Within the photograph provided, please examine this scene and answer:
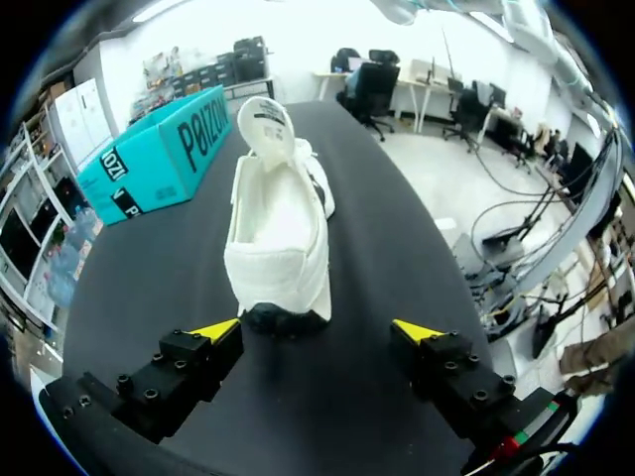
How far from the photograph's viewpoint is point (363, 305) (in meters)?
0.205

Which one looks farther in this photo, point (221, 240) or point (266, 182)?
point (221, 240)

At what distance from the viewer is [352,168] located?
36.8 cm

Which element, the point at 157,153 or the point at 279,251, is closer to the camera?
the point at 279,251

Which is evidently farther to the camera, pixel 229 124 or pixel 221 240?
pixel 229 124

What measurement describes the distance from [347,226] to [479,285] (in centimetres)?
91.4

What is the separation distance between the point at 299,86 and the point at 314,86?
8.31 inches

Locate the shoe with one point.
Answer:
(279, 239)

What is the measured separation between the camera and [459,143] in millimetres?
2354

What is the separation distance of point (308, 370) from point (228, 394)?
8.2 cm

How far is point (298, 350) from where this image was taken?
0.584ft

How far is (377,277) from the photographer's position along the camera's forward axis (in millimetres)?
226

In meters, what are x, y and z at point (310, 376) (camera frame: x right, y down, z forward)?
(-0.007, 0.120, 0.162)

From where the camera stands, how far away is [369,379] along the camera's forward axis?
15.8cm

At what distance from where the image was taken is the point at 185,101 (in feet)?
1.489

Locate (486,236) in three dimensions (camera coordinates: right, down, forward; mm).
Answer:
(831, -34, 788)

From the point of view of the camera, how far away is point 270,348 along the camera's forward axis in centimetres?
17.9

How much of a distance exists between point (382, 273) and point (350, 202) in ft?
0.403
